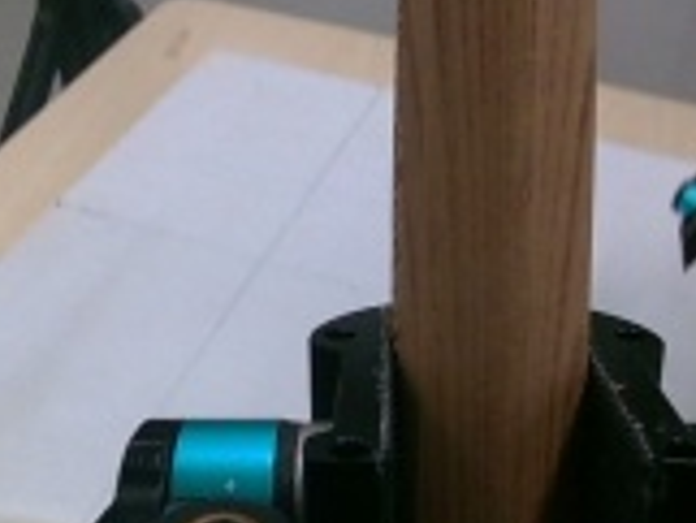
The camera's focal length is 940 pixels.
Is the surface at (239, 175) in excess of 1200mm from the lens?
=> No.
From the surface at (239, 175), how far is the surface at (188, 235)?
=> Approximately 62mm.
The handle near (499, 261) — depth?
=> Approximately 81mm.
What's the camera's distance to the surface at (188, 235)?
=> Approximately 533mm.
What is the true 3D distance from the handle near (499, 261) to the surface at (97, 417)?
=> Approximately 384mm.
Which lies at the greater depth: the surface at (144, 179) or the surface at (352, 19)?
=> The surface at (352, 19).
